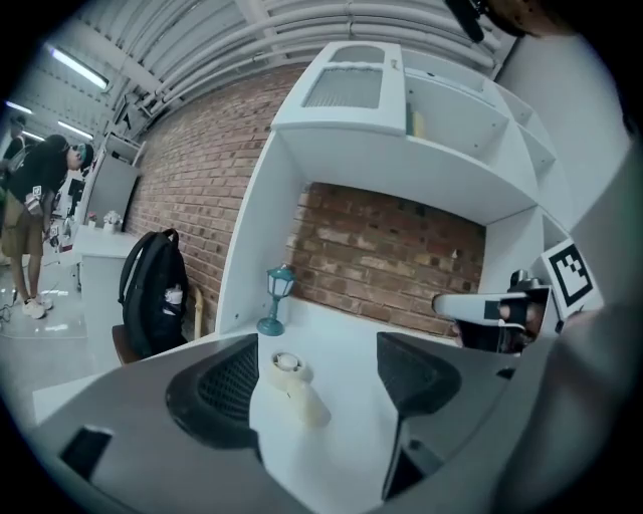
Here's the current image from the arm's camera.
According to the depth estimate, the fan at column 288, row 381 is 199 mm from the camera.
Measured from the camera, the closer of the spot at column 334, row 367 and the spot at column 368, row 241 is the spot at column 334, row 367.
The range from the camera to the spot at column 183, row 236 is 763 mm.
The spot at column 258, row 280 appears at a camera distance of 416 mm.
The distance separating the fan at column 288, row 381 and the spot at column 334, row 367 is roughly 152 mm.
